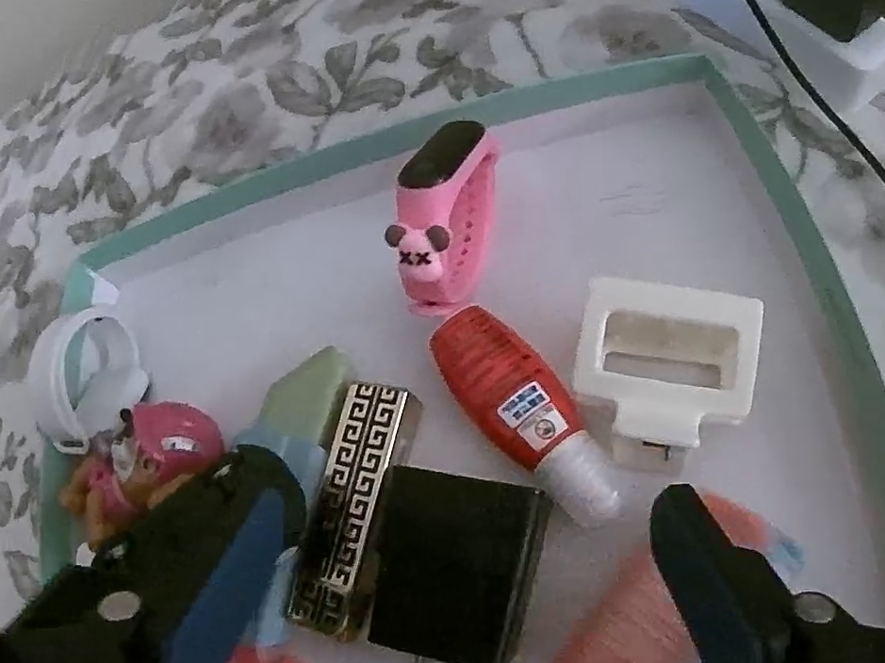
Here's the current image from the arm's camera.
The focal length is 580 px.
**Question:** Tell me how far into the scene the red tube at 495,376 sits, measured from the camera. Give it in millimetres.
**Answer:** Estimated at 167 millimetres.

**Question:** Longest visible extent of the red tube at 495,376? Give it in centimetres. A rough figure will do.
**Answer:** 8 centimetres, roughly.

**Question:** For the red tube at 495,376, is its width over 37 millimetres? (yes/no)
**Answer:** No.

